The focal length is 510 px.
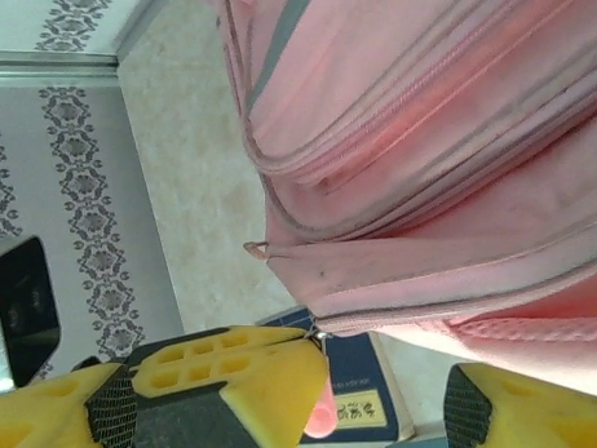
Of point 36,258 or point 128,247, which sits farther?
point 128,247

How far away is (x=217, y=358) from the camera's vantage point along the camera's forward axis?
0.181 meters

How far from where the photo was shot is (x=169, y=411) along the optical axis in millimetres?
156

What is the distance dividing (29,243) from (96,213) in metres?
0.627

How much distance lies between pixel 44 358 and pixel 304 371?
8.9cm

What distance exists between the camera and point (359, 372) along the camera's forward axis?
1.516 feet

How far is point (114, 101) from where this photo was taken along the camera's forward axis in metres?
0.817

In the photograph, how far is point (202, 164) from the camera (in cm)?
61.9

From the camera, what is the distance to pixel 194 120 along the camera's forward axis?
617 millimetres

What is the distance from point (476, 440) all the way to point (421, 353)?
35.3 centimetres

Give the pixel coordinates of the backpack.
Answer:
(468, 114)

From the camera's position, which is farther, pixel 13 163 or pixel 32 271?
pixel 13 163

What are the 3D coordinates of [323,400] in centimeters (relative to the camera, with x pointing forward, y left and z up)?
(18.9, -0.9, -6.4)

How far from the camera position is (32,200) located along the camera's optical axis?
712 millimetres

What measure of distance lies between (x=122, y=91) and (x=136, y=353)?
25.43 inches

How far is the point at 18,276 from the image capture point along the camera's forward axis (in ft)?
0.529

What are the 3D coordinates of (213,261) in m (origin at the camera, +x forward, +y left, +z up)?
(0.641, 0.107, -0.047)

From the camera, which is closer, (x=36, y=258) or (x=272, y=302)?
(x=36, y=258)
